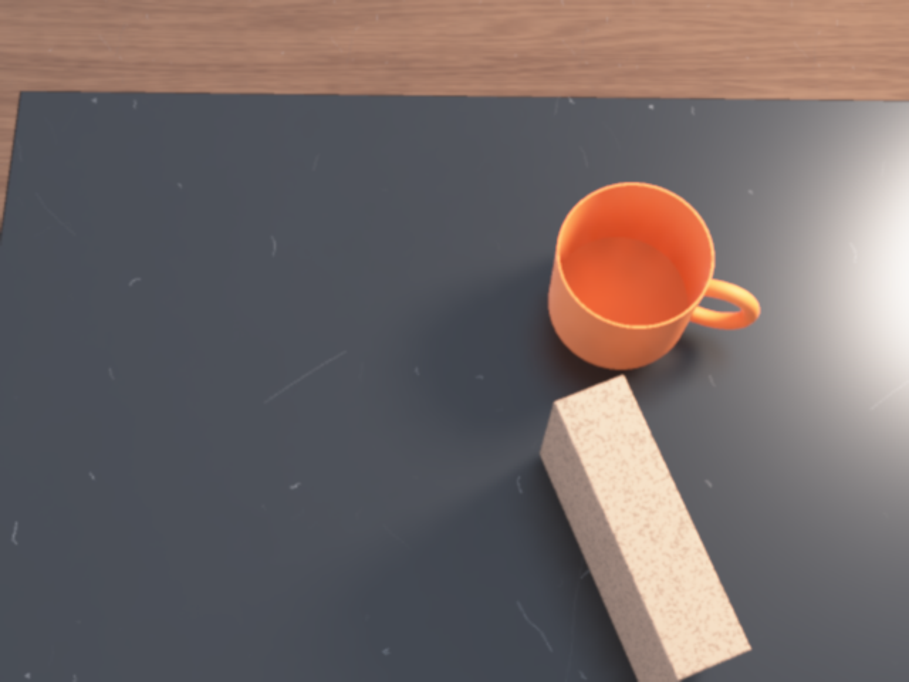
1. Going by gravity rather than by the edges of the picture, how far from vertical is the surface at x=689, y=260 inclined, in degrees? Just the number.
1
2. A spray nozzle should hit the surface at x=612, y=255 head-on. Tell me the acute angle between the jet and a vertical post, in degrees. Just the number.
0
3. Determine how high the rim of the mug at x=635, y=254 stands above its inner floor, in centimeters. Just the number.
7.6
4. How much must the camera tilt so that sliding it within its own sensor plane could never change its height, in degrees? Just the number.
19
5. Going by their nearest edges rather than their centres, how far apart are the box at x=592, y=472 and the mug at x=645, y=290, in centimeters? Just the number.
4.0
